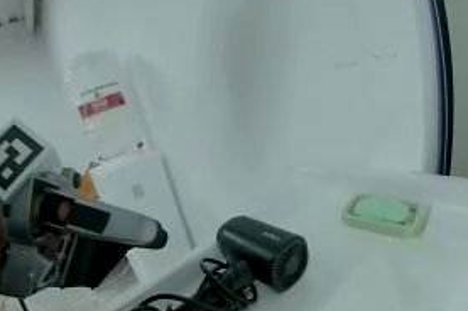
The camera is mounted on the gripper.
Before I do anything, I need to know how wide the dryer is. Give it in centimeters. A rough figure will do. 6 cm
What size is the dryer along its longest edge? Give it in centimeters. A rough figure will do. 13 cm
